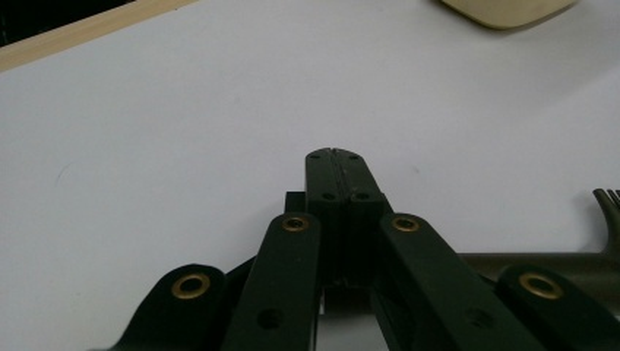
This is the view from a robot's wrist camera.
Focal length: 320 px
What distance separates the dark comb located at <584, 263> from the camera?
A) 4 cm B) 9 cm C) 19 cm
B)
Which has more distance from the camera: the spot at pixel <360, 177> or the spot at pixel <37, 266>?
A) the spot at pixel <37, 266> B) the spot at pixel <360, 177>
A)
How far does the spot at pixel <366, 104> lie from the point of view of this shot?
A) 75 cm B) 46 cm C) 28 cm D) 17 cm
D)
In terms of distance from the camera, does the spot at pixel <500, 110> exceed the spot at pixel <183, 236>?
A) No B) Yes
B)
What is the distance between the spot at pixel <366, 104> and the dark comb located at <584, 263>, measured point to point?
A) 3 cm B) 23 cm C) 5 cm D) 11 cm
D)
Can you tell if the spot at pixel <155, 151> is more than 7.3 cm away from the camera?
A) No B) Yes
B)
Work out how far the spot at pixel <452, 176> is from the camera's viewpoint.
A) 7 cm B) 14 cm
B)
how far apart the spot at pixel <500, 110> and the spot at pixel <155, 151>
A) 60 cm B) 26 cm C) 40 cm D) 17 cm
D)
